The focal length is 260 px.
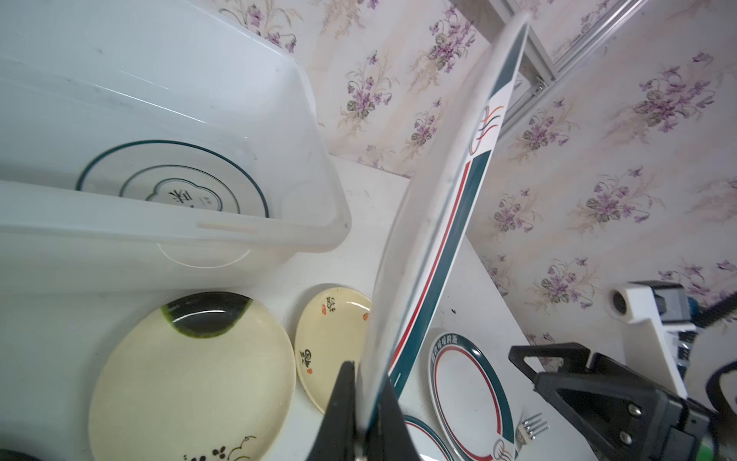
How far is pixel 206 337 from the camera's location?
0.25 m

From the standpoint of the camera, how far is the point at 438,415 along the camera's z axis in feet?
1.12

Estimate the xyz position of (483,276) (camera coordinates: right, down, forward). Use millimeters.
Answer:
(312, 121, 677)

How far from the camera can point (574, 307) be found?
0.64 metres

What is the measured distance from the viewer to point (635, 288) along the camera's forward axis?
22.9cm

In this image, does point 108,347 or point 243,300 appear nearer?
point 108,347

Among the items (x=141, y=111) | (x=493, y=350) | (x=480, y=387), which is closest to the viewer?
(x=141, y=111)

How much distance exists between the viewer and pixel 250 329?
27.5cm

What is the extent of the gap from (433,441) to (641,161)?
0.69 m

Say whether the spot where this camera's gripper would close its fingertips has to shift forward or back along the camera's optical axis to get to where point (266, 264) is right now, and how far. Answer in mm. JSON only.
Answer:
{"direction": "forward", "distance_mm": 162}

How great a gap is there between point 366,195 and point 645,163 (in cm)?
61.3

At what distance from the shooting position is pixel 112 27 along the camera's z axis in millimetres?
295

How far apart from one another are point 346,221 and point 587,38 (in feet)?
2.58

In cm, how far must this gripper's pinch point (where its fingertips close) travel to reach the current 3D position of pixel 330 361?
24.1

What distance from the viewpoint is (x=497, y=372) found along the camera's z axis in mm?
489

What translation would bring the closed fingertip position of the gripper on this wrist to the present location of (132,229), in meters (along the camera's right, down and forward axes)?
(-0.122, -0.050, 0.043)

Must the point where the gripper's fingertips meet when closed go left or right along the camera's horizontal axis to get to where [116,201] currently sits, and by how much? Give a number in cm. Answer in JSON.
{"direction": "left", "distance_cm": 13.2}

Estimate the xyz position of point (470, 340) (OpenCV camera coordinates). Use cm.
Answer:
(19.1, 18.9, 46.3)

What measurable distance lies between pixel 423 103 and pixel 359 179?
0.24m

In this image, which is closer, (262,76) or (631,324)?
(631,324)

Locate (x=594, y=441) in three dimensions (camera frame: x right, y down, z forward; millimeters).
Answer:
(182, 157, 203)

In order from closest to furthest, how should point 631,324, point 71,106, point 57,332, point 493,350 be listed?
point 57,332
point 631,324
point 71,106
point 493,350

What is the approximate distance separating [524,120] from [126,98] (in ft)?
2.88

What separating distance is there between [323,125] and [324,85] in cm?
7.9

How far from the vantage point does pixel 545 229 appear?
691 mm

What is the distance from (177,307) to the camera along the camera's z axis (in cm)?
23.9
